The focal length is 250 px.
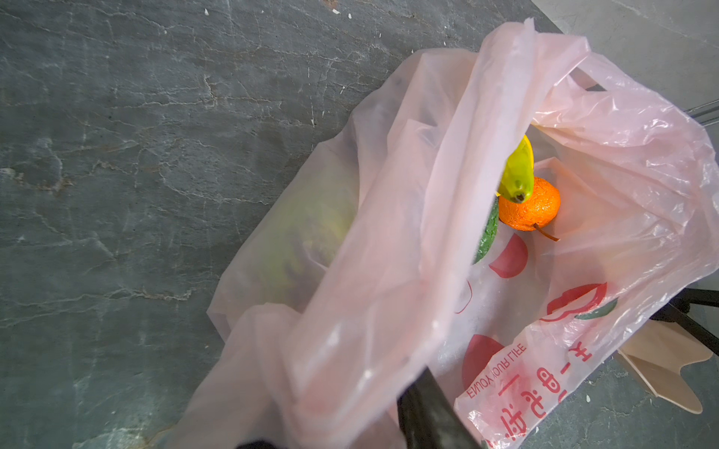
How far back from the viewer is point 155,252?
0.140m

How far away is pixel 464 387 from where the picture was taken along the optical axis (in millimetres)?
201

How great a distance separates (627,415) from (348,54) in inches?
19.99

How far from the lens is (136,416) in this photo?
4.89 inches

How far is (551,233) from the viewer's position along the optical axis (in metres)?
0.250

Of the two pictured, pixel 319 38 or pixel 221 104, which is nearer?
pixel 221 104

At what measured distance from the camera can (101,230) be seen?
5.20 inches

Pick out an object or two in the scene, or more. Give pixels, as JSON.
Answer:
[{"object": "banana", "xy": [515, 174]}]

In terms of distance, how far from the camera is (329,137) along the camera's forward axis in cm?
20.2

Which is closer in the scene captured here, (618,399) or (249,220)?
(249,220)

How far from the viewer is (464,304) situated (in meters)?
0.226

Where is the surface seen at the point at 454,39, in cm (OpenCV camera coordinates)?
(11.6, -19.8, 30.4)

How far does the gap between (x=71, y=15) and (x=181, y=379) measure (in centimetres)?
20.3

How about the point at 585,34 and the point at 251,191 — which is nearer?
the point at 251,191

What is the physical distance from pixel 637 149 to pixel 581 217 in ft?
0.204

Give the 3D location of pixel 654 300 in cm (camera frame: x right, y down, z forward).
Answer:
(20.8, 5.7, 17.7)

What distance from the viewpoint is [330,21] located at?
0.740 feet

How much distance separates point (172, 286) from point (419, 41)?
304 mm
